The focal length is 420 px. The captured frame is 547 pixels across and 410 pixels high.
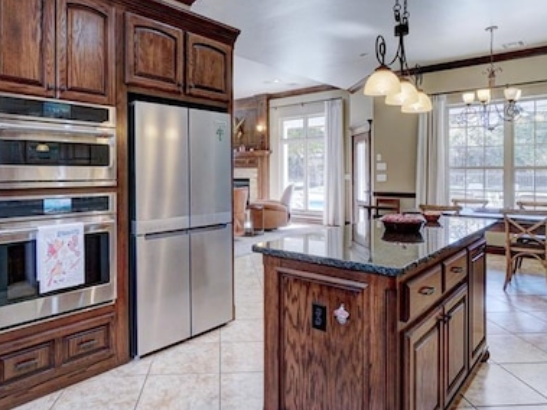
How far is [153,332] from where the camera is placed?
2862 mm

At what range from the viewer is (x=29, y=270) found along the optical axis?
2.21m

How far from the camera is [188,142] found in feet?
9.70

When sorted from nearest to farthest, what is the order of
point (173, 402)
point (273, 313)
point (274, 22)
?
1. point (273, 313)
2. point (173, 402)
3. point (274, 22)

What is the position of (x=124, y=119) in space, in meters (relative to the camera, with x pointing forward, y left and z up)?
(2.60, 0.96, 0.55)

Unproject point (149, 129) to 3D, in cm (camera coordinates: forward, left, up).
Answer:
(270, 83, 50)

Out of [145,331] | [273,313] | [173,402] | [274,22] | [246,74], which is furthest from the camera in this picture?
[246,74]

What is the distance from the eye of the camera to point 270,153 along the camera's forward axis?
33.4 feet

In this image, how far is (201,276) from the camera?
10.3 ft

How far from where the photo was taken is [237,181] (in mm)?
9198

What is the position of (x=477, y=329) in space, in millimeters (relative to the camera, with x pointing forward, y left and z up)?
(2744, -1219, -746)

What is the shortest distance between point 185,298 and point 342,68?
4.89 m

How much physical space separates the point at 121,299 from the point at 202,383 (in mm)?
716

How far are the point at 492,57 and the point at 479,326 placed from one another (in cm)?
475

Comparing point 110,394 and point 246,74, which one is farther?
point 246,74

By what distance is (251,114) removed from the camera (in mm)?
10474

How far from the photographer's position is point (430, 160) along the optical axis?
264 inches

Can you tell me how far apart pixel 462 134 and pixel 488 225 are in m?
4.20

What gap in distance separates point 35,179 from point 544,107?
6350 millimetres

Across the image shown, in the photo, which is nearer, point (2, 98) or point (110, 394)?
point (2, 98)

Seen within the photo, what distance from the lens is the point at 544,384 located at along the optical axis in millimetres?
2719

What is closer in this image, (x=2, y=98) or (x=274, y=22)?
(x=2, y=98)

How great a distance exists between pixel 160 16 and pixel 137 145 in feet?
3.01
